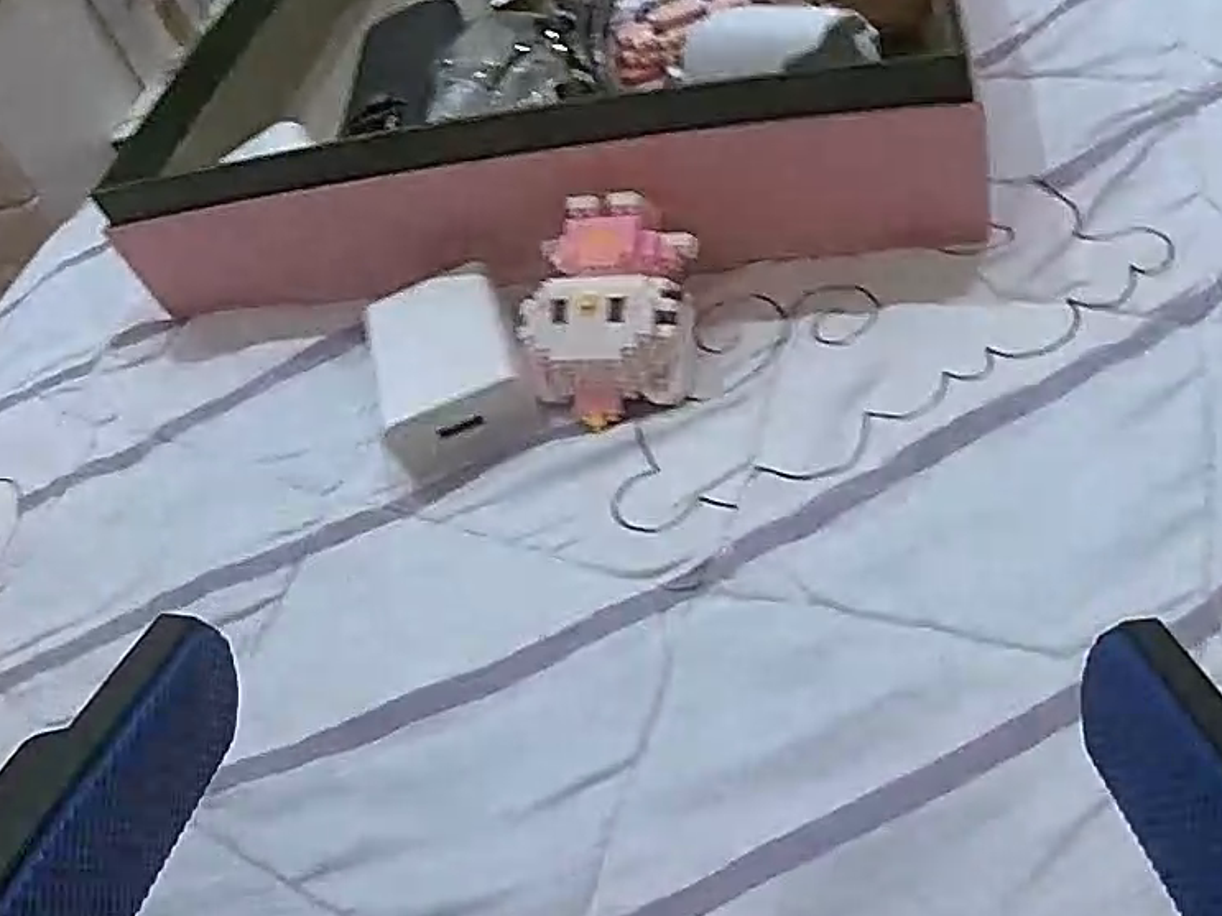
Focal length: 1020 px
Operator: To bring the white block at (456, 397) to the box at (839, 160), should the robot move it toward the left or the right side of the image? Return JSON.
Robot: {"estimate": "right"}
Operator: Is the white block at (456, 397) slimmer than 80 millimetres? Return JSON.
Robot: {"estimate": true}
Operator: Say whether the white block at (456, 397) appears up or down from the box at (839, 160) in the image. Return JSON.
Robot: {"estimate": "down"}
